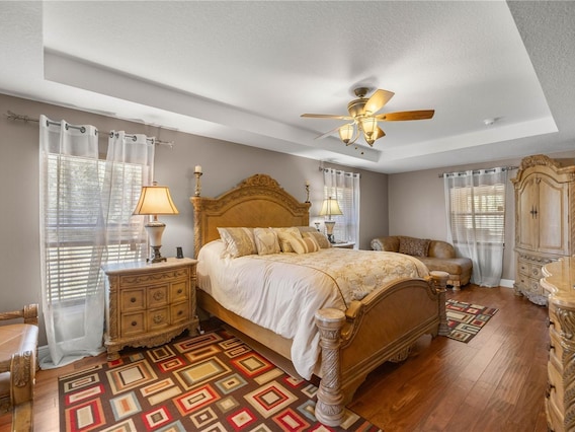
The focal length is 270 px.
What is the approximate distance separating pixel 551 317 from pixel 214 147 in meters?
3.59

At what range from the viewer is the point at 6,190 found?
2.33 metres

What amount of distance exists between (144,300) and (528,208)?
538cm

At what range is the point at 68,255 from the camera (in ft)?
8.28

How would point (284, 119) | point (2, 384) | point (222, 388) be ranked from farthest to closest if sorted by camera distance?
point (284, 119) > point (222, 388) > point (2, 384)

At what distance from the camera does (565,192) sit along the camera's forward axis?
3615 millimetres

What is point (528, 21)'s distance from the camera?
144cm

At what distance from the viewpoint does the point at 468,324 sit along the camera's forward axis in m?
3.21

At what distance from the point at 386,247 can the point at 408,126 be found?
280cm

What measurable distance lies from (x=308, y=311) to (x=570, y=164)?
5114 millimetres

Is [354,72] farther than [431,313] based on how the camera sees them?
No

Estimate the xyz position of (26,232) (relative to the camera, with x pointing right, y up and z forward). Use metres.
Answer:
(-2.32, -0.15, 2.41)

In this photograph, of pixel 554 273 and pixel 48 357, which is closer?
pixel 554 273

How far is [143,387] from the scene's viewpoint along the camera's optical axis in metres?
2.06

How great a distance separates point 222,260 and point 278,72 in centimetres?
194

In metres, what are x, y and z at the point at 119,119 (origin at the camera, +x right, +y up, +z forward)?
(-1.82, 1.05, 2.93)

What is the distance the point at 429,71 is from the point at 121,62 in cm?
260

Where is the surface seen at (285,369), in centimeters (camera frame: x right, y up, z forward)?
(-1, -131, 228)

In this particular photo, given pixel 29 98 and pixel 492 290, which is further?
pixel 492 290

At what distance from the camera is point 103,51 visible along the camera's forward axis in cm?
207

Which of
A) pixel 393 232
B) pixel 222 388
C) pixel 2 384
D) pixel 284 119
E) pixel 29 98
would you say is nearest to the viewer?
pixel 2 384

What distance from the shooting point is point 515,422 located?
1.67 metres

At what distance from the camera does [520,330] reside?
3011 mm
